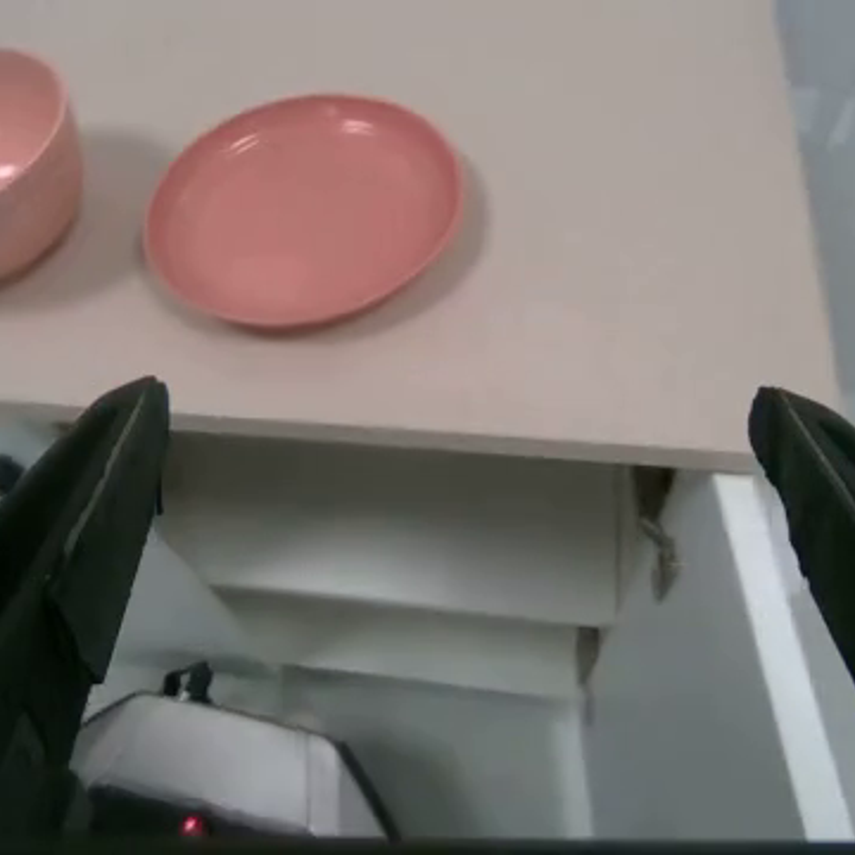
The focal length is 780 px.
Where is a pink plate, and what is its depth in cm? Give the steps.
Location: (307, 200)
Edge pixels: (146, 242), (458, 180)
Apparent size = √((458 - 146)² + (242 - 180)²) = 318 px
Real size ≈ 17.2 cm
Depth = focal length · real size / apparent size = 780 · 17.2 / 318 = 42.2 cm
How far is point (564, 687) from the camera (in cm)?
94.9
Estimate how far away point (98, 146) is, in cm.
48.7
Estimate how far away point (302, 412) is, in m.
0.372
